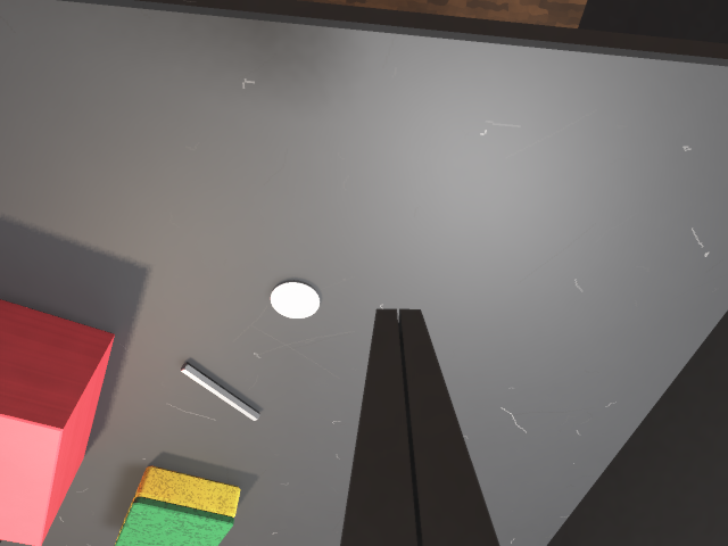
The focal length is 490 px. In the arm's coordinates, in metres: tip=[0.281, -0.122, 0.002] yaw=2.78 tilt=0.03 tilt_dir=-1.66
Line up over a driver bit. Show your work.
Driver bit: at (220, 390)
Going straight down, the gripper lands at: (387, 165)
Gap right in the image ≈ -0.096 m
Gap up in the image ≈ -0.151 m
Image right, in the arm's axes = (cos(yaw), sin(yaw)) = (cos(2.78), sin(2.78)) = (-0.935, 0.354)
Image up, in the arm's axes = (-sin(yaw), cos(yaw)) = (-0.354, -0.935)
Move = gap right × image right + gap up × image up = -0.096 × (-0.935, 0.354) + (-0.151) × (-0.354, -0.935) = (0.143, 0.107) m
Target = tip + move = (0.281, -0.122) + (0.143, 0.107) = (0.424, -0.015) m
Distance to move = √(0.143² + 0.107²) = 0.179 m
Lined up to begin with (within 0.02 m)? 0.179 ≥ 0.02, so no
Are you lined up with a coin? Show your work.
Coin: at (295, 299)
Going straight down, the gripper lands at: (387, 165)
Gap right in the image ≈ -0.045 m
Gap up in the image ≈ -0.077 m
Image right, in the arm's axes = (cos(yaw), sin(yaw)) = (cos(2.78), sin(2.78)) = (-0.935, 0.354)
Image up, in the arm's axes = (-sin(yaw), cos(yaw)) = (-0.354, -0.935)
Move = gap right × image right + gap up × image up = -0.045 × (-0.935, 0.354) + (-0.077) × (-0.354, -0.935) = (0.069, 0.056) m
Target = tip + move = (0.281, -0.122) + (0.069, 0.056) = (0.350, -0.066) m
Distance to move = √(0.069² + 0.056²) = 0.089 m
Lined up (within 0.02 m)? 0.089 ≥ 0.02, so no
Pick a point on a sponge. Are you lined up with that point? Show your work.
Sponge: at (179, 511)
Going straight down, the gripper lands at: (387, 165)
Gap right in the image ≈ -0.137 m
Gap up in the image ≈ -0.258 m
Image right, in the arm's axes = (cos(yaw), sin(yaw)) = (cos(2.78), sin(2.78)) = (-0.935, 0.354)
Image up, in the arm's axes = (-sin(yaw), cos(yaw)) = (-0.354, -0.935)
Move = gap right × image right + gap up × image up = -0.137 × (-0.935, 0.354) + (-0.258) × (-0.354, -0.935) = (0.219, 0.193) m
Target = tip + move = (0.281, -0.122) + (0.219, 0.193) = (0.500, 0.071) m
Distance to move = √(0.219² + 0.193²) = 0.292 m
Lined up (within 0.02 m)? 0.292 ≥ 0.02, so no
